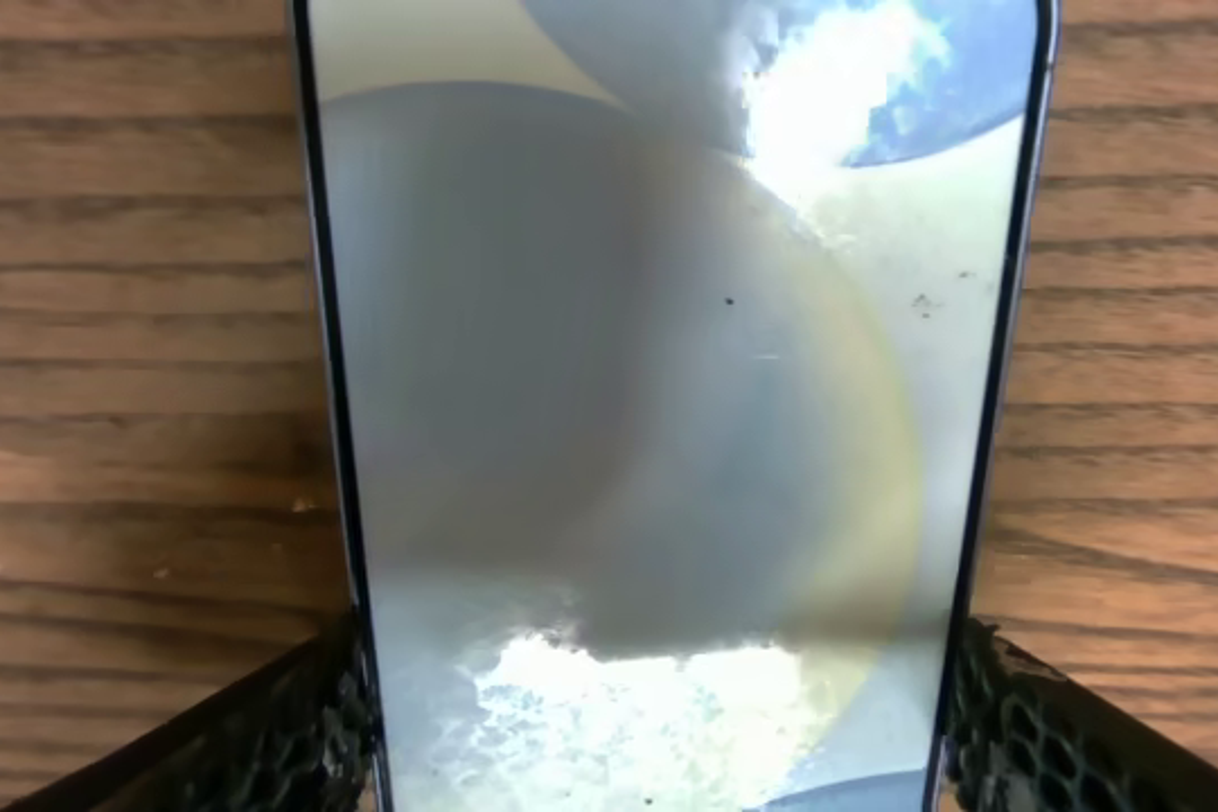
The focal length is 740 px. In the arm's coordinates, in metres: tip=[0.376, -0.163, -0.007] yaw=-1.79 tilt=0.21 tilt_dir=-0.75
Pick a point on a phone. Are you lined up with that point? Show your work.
Phone: pixel (650, 339)
Where the gripper would land: (662, 658)
Error right in the picture ≈ -0.002 m
Error up in the picture ≈ 0.044 m
Picture right, in the arm's axes = (cos(yaw), sin(yaw)) = (cos(-1.79), sin(-1.79)) = (-0.217, -0.976)
Picture up, in the arm's axes = (-sin(yaw), cos(yaw)) = (0.976, -0.217)
Move = error right × picture right + error up × picture up = -0.002 × (-0.217, -0.976) + 0.044 × (0.976, -0.217) = (0.043, -0.008) m
Goal = tip + move = (0.376, -0.163) + (0.043, -0.008) = (0.419, -0.171) m
Length of the move = √(0.043² + (-0.008)²) = 0.044 m
Lined up (within 0.02 m)? 0.044 ≥ 0.02, so no
